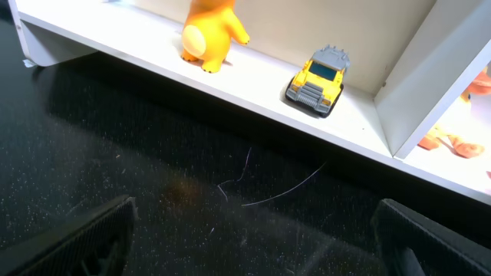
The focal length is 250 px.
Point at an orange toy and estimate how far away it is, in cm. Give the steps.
Location: (213, 25)
Opposite edges: (182, 36), (248, 36)
Span in pixels = 248 - 182 = 66 px
Physical span ~ 8.6 cm
Depth = focal length * physical span / span in pixels = 250 * 8.6 / 66 = 32.6 cm
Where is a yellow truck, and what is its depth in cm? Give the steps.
Location: (314, 89)
Opposite edges: (302, 68), (342, 88)
Span in pixels = sqrt((342 - 302)**2 + (88 - 68)**2) = 45 px
Physical span ~ 5.4 cm
Depth = focal length * physical span / span in pixels = 250 * 5.4 / 45 = 30.0 cm
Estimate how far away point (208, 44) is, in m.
0.312
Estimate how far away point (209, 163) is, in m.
0.333
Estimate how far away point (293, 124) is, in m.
0.305
